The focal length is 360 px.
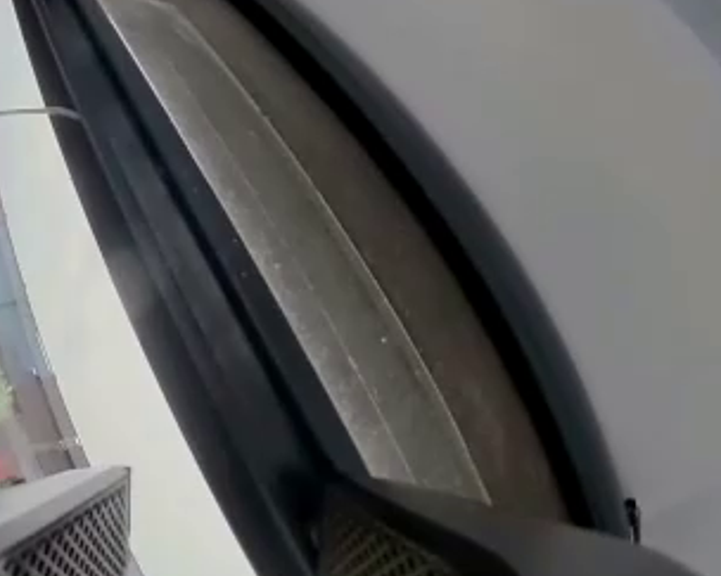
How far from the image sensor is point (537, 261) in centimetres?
36.0

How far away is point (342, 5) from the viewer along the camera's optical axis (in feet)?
1.240

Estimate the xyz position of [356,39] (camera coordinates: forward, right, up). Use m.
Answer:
(0.384, 0.014, 0.287)

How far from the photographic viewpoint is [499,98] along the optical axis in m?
0.339

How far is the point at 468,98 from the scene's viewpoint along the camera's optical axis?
1.154 feet

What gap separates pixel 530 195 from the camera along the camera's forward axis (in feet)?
1.148

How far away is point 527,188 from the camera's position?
1.146 ft

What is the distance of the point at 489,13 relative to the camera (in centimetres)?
31.6

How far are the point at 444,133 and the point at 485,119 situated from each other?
43 millimetres

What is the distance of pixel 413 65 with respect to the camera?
0.366 meters

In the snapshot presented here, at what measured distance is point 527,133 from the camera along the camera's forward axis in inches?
13.23

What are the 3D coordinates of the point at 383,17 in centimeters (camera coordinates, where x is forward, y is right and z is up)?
(36.3, 4.5, 29.8)

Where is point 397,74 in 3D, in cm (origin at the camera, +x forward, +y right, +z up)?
(37.7, 5.2, 23.0)
